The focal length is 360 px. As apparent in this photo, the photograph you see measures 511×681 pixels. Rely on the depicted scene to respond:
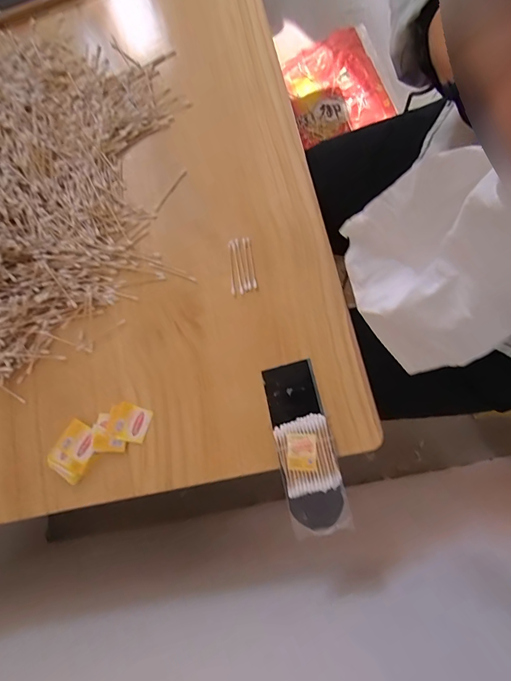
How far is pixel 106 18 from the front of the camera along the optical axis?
61.8 cm

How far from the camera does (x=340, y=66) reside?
1136 mm

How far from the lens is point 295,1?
1420mm

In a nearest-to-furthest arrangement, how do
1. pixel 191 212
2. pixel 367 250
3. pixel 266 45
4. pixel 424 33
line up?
pixel 424 33 < pixel 367 250 < pixel 191 212 < pixel 266 45

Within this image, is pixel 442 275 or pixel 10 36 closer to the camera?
pixel 442 275

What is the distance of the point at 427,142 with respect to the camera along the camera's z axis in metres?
0.40

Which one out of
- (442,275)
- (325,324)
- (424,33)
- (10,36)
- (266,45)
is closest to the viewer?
(442,275)

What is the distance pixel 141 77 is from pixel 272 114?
0.22 meters

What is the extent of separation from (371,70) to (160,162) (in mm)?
990

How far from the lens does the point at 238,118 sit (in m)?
0.52

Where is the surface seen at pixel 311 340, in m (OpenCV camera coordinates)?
(0.070, 0.000, 0.451)

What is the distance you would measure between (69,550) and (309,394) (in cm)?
81.8

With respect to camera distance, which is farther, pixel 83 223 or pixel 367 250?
pixel 83 223

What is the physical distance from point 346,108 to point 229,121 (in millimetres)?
765

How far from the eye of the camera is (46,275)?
0.48 metres

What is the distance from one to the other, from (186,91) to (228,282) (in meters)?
0.32

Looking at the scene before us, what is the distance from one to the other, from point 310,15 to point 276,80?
4.377 feet

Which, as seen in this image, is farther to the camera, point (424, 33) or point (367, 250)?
point (367, 250)

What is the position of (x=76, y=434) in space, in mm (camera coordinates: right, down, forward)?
(-214, 112, 433)

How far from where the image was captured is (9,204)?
0.48 meters

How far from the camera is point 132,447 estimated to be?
434 mm

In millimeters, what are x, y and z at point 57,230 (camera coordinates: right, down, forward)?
(-274, -152, 495)

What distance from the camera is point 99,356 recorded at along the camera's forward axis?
46.3 centimetres
